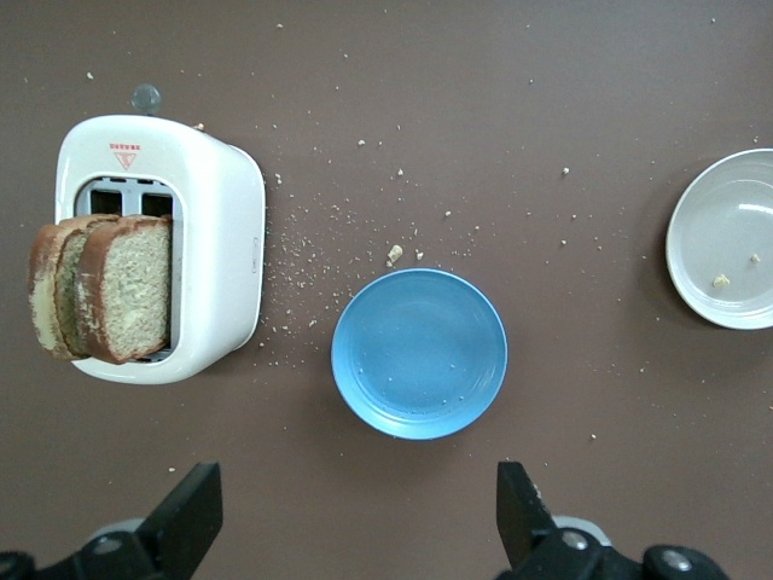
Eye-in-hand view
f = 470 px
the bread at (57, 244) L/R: Left
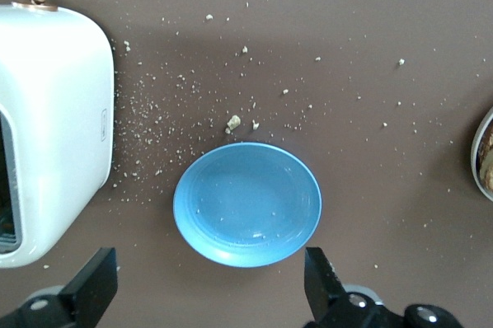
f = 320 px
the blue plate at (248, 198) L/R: Right
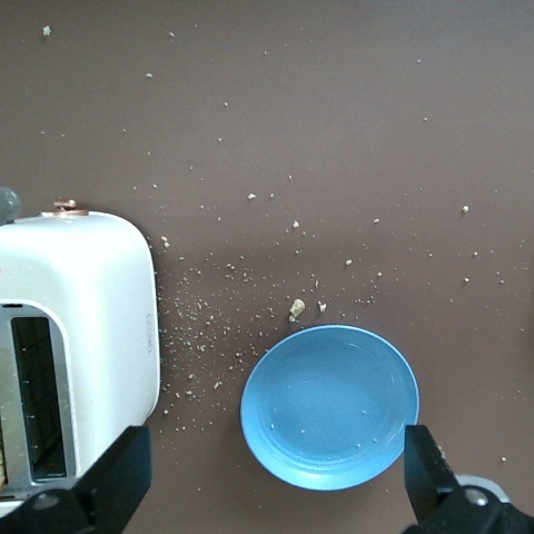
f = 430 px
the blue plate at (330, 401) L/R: Right
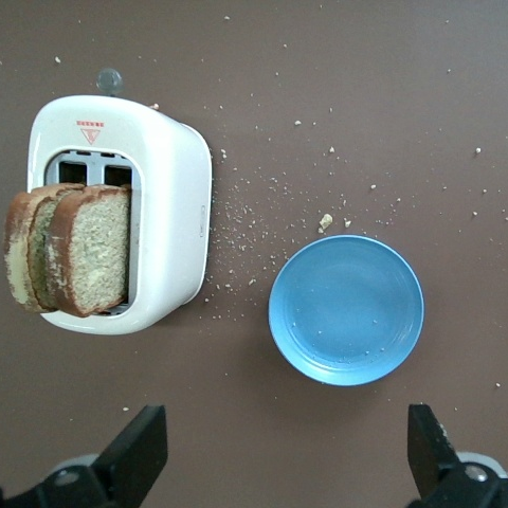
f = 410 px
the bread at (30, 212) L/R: Left
